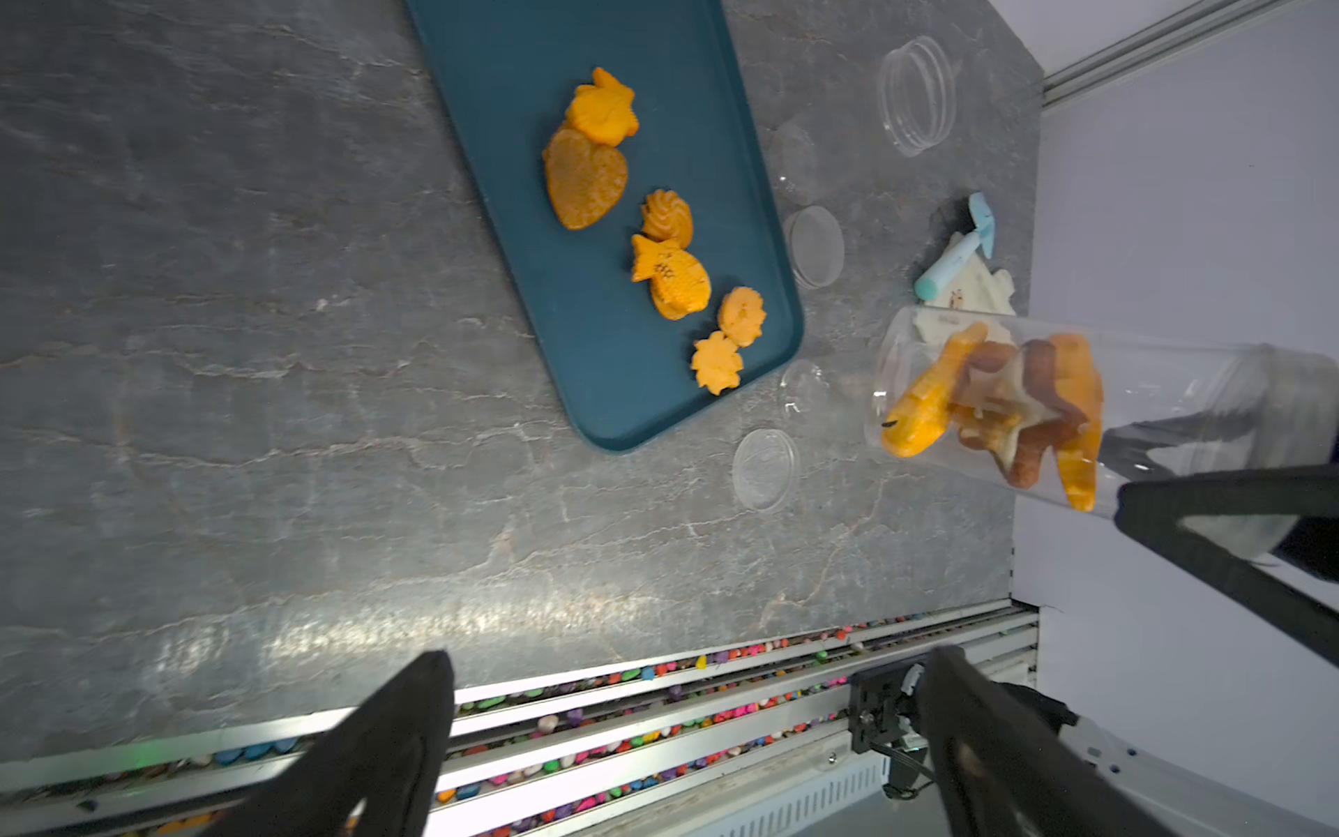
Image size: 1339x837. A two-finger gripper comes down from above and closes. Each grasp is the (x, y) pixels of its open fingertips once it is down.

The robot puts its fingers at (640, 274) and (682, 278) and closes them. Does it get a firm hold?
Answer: No

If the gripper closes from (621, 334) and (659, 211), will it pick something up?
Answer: No

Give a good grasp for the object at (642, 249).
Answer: [[635, 304], [680, 190]]

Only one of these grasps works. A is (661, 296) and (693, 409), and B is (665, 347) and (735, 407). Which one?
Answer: B

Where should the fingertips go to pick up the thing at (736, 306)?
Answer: [[696, 318], [745, 363]]

